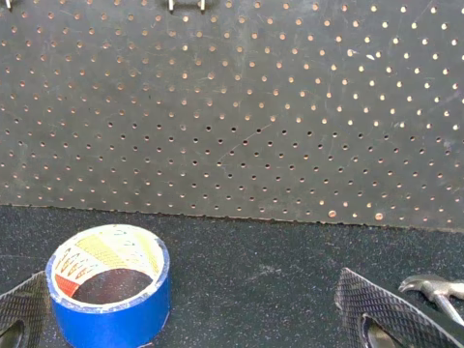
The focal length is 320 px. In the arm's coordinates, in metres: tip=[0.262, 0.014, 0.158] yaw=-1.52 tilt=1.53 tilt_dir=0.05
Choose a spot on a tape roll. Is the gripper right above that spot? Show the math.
Tape roll: at (110, 284)
Going straight down, the gripper lands: below the image
Offset right in the image: about -0.073 m
Offset up in the image: about 0.123 m
Image right, in the arm's axes = (cos(yaw), sin(yaw)) = (cos(-1.52), sin(-1.52)) = (0.051, -0.999)
Image up, in the arm's axes = (-sin(yaw), cos(yaw)) = (0.999, 0.051)
Move = offset right * image right + offset up * image up = -0.073 * (0.051, -0.999) + 0.123 * (0.999, 0.051) = (0.119, 0.079) m
Target = tip + move = (0.262, 0.014) + (0.119, 0.079) = (0.381, 0.093) m
Distance to move = sqrt(0.119^2 + 0.079^2) = 0.143 m
Lined up (within 0.02 m)? 0.143 >= 0.02, so no
